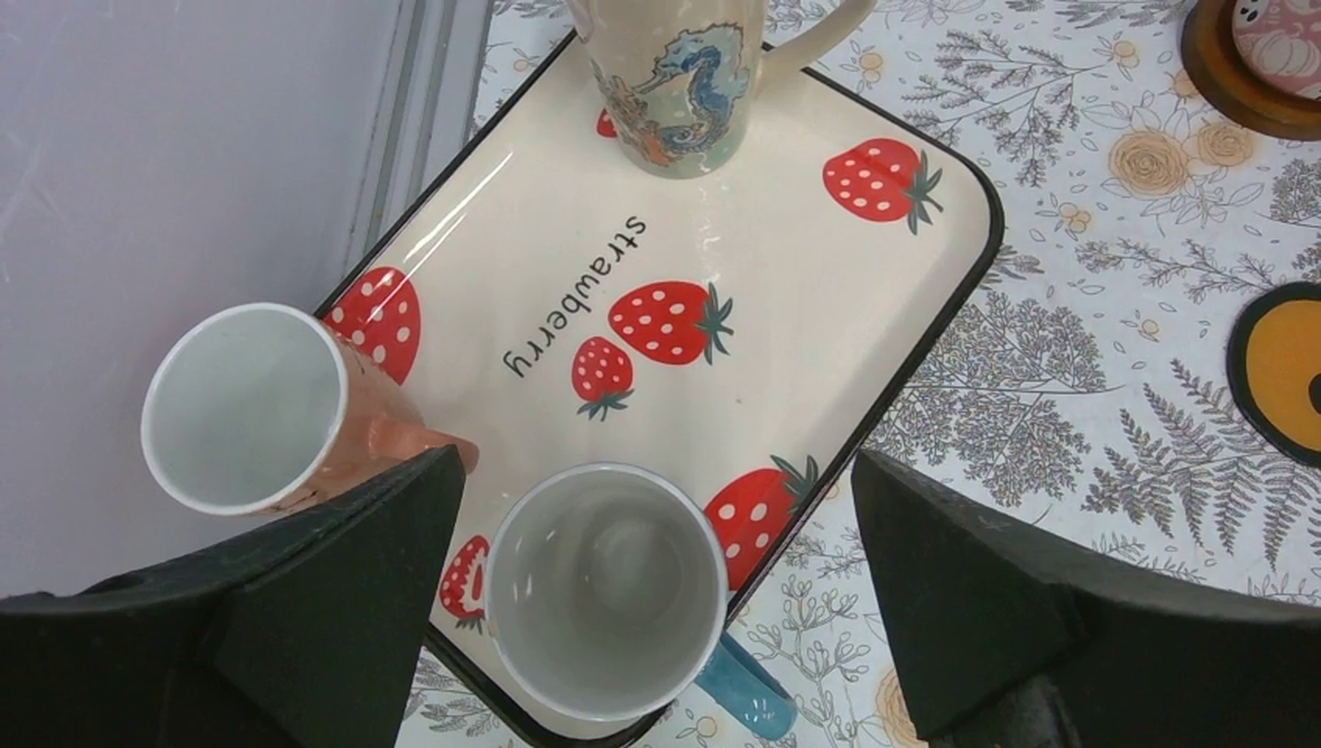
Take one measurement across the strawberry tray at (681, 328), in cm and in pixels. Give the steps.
True size: about 27.0 cm
Edge pixels: (418, 201), (815, 502)
Size in pixels = sqrt((815 - 418)^2 + (502 - 201)^2) = 498 px
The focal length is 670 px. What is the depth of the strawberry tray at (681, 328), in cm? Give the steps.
Distance from the camera = focal length * true size / size in pixels = 670 * 27.0 / 498 = 36.3 cm
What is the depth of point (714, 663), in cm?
23.0
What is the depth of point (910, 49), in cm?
38.4
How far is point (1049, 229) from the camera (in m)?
0.349
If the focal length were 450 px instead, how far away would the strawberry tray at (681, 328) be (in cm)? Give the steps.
Distance from the camera = focal length * true size / size in pixels = 450 * 27.0 / 498 = 24.4 cm
